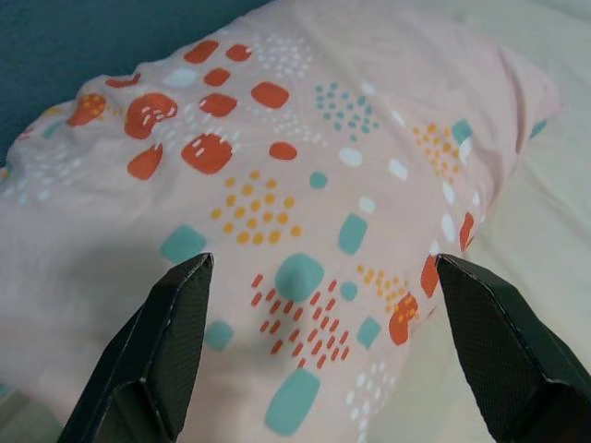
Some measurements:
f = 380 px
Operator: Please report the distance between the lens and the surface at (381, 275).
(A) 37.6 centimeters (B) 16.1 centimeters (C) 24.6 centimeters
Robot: (C)
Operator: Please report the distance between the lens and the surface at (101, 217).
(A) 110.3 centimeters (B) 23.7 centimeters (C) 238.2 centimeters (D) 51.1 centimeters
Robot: (B)
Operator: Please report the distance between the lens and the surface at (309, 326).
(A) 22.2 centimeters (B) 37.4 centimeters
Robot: (A)
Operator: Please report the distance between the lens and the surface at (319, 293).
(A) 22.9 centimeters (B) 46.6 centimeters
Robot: (A)
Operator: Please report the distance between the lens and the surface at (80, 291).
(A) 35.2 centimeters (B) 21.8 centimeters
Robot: (B)
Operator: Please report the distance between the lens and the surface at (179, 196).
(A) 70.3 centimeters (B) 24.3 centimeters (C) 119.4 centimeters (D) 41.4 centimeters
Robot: (B)
